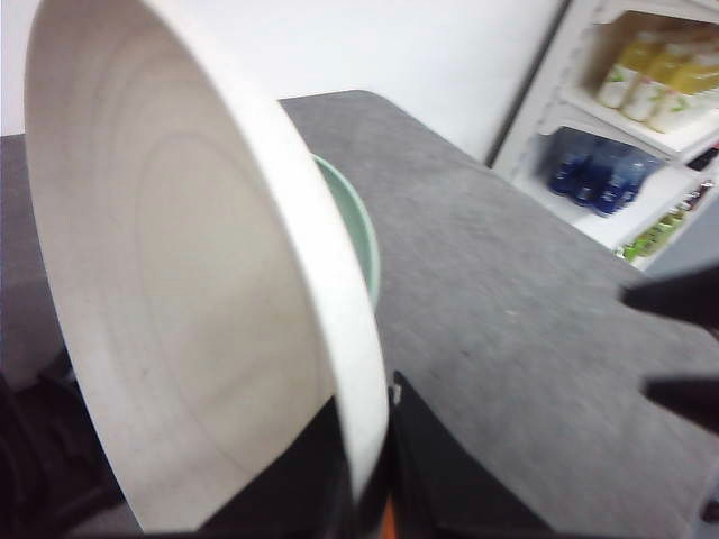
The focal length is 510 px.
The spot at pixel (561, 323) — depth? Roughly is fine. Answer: Approx. 62 cm.
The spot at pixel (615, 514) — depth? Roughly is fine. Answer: Approx. 44 cm.
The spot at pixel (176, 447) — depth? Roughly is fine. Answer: Approx. 21 cm.
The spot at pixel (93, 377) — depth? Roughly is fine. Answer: Approx. 23 cm.
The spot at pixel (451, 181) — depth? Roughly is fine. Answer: Approx. 82 cm.
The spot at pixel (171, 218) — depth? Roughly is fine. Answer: Approx. 18 cm.
